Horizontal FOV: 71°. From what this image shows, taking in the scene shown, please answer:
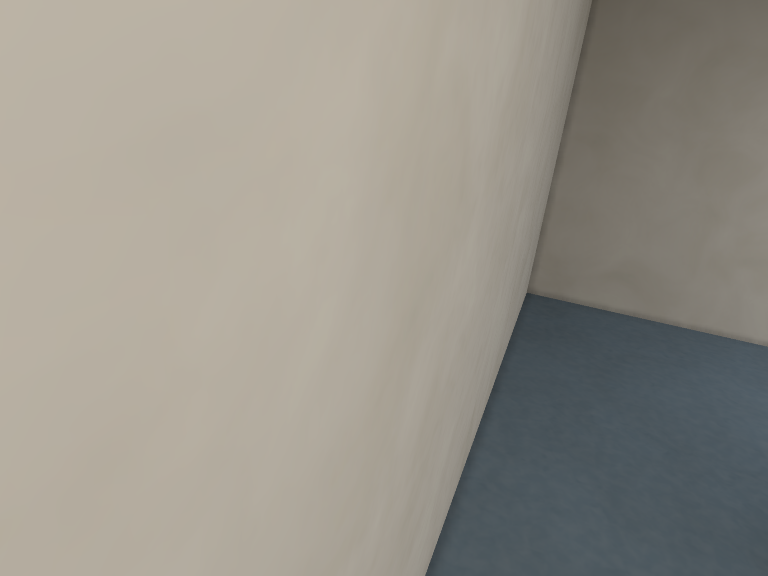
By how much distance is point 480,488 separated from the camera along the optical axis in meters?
1.754

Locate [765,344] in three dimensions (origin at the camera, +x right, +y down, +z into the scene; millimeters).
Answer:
(2276, 337, 3184)

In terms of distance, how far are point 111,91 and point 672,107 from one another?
3.433 meters

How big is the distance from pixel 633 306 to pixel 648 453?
5.069ft

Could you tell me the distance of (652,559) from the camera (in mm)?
1555

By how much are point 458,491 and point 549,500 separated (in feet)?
0.982

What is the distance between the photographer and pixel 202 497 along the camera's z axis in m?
0.264

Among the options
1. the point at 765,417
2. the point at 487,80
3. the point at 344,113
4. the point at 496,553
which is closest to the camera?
the point at 344,113

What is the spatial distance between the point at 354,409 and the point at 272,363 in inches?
7.30

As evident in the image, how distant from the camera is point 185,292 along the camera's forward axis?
21.6 cm

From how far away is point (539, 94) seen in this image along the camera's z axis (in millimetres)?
1387

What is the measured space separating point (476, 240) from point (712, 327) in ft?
9.806

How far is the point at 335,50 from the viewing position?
0.948ft

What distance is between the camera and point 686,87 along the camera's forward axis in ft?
9.640

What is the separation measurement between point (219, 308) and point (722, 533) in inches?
78.61

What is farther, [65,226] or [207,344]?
[207,344]

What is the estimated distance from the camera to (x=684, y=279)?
3232mm

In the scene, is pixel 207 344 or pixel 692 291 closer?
pixel 207 344

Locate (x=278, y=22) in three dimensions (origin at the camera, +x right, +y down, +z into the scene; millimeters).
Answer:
(-46, -116, 234)

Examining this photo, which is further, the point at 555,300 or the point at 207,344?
the point at 555,300

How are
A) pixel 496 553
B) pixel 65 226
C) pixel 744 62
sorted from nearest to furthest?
pixel 65 226 < pixel 496 553 < pixel 744 62

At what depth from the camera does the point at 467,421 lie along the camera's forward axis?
157.0 centimetres

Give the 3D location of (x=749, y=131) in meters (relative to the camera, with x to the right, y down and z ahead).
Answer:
(1.985, -0.850, 2.899)
